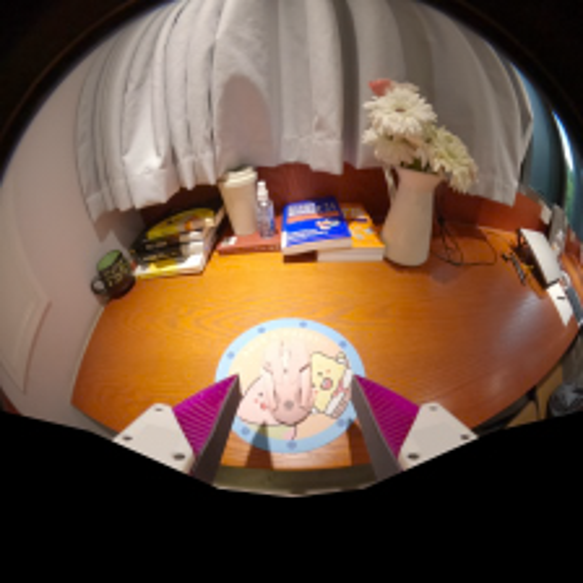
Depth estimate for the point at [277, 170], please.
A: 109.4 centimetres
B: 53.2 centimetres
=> B: 53.2 centimetres
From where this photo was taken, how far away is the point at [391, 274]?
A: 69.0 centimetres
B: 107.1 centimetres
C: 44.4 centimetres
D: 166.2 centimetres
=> C: 44.4 centimetres
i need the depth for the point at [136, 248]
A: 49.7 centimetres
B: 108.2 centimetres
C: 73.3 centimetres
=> A: 49.7 centimetres
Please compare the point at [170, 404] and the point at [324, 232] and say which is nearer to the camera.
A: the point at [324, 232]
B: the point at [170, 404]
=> B: the point at [170, 404]
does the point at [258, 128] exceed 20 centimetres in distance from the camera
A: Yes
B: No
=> A: Yes
